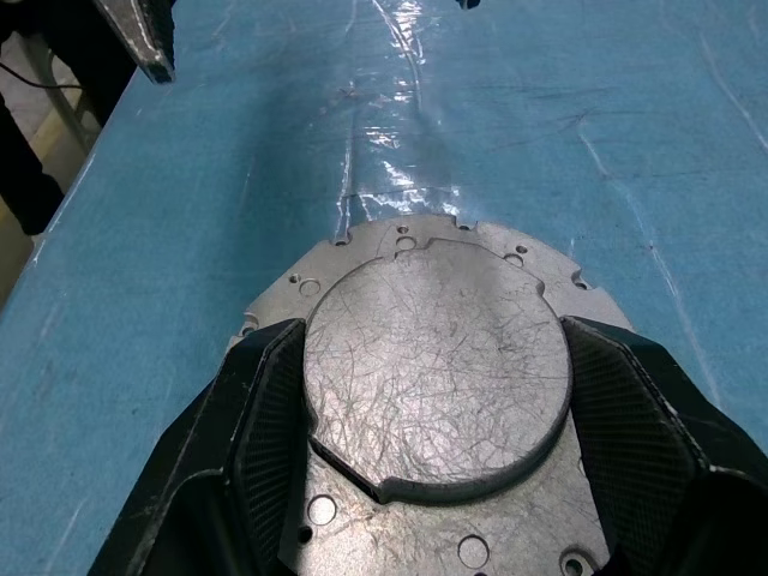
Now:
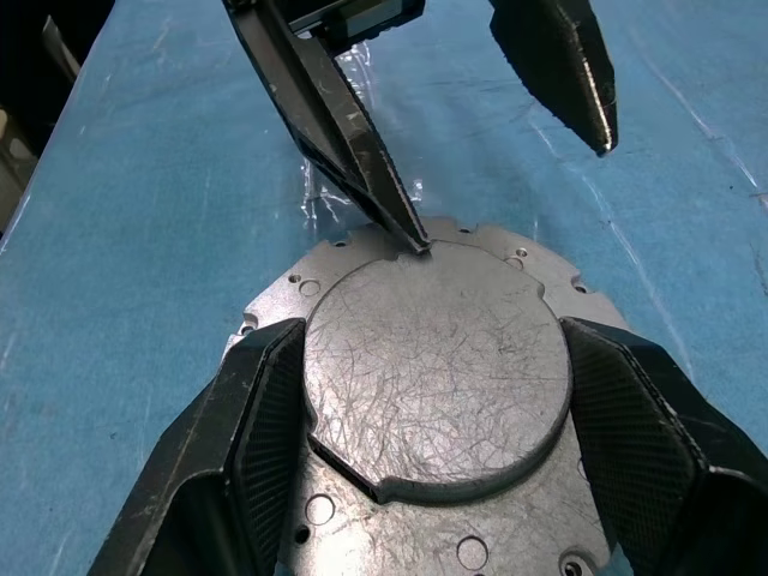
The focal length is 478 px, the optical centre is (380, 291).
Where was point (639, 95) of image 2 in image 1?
[702, 113]
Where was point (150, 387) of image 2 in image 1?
[173, 368]
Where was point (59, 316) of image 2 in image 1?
[98, 290]
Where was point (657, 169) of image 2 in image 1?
[711, 195]
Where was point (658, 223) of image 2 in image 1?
[704, 253]
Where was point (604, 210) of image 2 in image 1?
[647, 234]
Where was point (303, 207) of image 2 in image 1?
[338, 203]
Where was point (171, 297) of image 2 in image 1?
[202, 282]
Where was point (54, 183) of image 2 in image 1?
[108, 161]
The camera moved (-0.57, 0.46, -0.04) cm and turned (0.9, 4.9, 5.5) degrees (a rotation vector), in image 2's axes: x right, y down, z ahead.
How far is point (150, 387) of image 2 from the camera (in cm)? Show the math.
In image 1: (173, 368)
Lens distortion: small
With the camera's turn undone = (173, 368) rotated by (-0.9, -4.9, -5.5) degrees = (131, 401)
Shift in x = 131 - 150 = -19 px
Pixels from centre = 131 - 380 = -249 px
Depth = (focal length * move right - pixels from centre * move ahead) / shift = (478 * (-0.57) - (-249) * (-0.04)) / (-19) = (-272.46 - 9.96) / (-19) = -282.42 / (-19) = 14.9 cm
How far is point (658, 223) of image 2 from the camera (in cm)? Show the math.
In image 1: (704, 253)
Lens distortion: small
With the camera's turn undone = (704, 253) rotated by (-0.9, -4.9, -5.5) degrees = (643, 235)
Shift in x = 643 - 658 = -15 px
Pixels from centre = 643 - 380 = 263 px
Depth = (focal length * move right - pixels from centre * move ahead) / shift = (478 * (-0.57) - 263 * (-0.04)) / (-15) = (-272.46 - (-10.52)) / (-15) = -261.94 / (-15) = 17.5 cm
